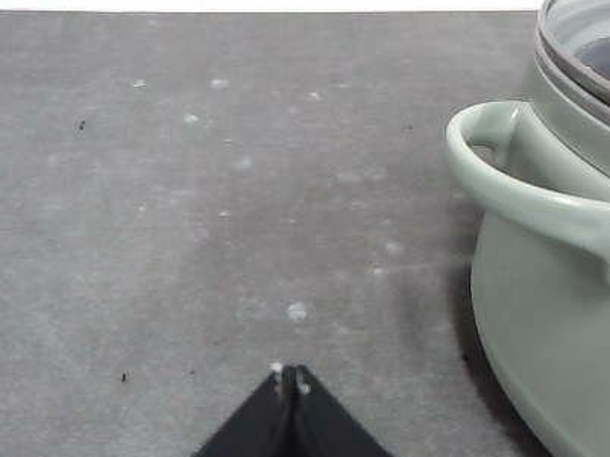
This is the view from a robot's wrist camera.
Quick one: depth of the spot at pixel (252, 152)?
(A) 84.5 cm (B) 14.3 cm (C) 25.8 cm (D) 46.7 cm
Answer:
(D) 46.7 cm
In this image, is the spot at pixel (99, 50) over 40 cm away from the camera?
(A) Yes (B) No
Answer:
(A) Yes
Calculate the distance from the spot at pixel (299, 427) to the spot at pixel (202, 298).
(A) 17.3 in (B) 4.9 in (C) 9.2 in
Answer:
(C) 9.2 in
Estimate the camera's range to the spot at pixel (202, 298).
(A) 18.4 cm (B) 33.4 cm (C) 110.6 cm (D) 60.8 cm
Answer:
(B) 33.4 cm
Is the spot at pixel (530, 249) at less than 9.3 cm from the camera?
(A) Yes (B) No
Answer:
(B) No
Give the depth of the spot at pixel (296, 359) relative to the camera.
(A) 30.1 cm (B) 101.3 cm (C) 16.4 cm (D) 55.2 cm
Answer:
(A) 30.1 cm
